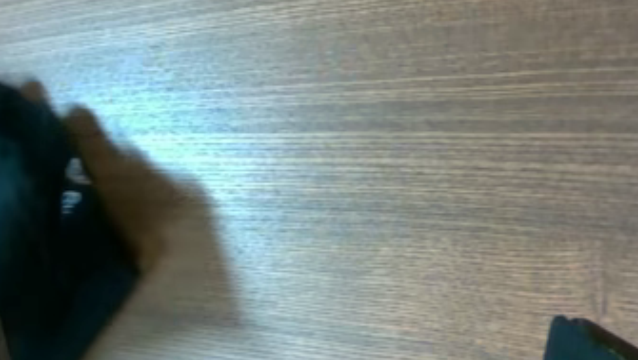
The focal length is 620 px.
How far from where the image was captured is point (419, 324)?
29.1 cm

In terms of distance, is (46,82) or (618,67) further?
(46,82)

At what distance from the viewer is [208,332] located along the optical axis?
13.09 inches

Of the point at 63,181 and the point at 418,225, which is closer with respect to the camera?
the point at 418,225

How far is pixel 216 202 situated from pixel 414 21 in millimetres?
139

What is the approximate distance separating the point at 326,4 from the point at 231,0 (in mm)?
56

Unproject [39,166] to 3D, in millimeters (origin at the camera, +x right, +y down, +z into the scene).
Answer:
(-158, -8, 341)

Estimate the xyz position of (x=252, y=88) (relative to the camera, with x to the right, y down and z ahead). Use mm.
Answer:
(-35, -49, 323)

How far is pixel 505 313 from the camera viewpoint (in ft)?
0.911

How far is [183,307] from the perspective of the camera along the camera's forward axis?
1.110 feet

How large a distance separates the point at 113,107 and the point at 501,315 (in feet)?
0.779

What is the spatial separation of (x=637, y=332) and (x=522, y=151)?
0.084 m

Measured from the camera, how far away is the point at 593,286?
26.5 cm

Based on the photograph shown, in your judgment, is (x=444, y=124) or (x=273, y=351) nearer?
(x=444, y=124)

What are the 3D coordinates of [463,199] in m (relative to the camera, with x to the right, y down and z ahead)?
(0.065, 0.008, 0.284)

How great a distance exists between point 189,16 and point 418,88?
0.450 feet

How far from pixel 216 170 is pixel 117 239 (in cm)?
7.6

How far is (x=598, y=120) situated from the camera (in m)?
0.263

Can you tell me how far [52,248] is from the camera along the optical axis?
1.098ft

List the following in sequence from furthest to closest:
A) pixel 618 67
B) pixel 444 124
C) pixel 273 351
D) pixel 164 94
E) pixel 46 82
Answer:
pixel 46 82 > pixel 164 94 > pixel 273 351 > pixel 444 124 > pixel 618 67

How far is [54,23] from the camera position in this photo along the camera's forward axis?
0.375 m

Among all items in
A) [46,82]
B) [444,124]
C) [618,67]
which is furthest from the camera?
[46,82]

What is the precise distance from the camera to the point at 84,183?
361 mm
